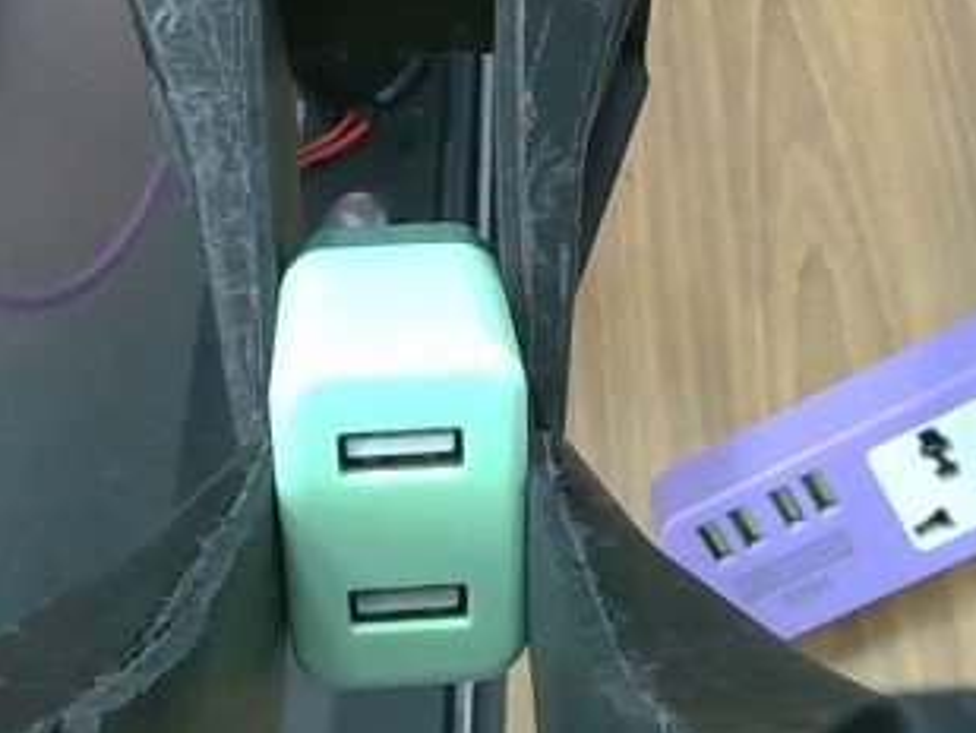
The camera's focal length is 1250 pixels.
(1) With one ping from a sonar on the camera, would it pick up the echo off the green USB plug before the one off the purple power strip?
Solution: yes
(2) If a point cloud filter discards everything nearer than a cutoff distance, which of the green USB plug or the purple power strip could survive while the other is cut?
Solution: the purple power strip
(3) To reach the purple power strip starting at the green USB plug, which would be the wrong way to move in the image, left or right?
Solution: left
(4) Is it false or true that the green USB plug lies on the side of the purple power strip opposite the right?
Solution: true
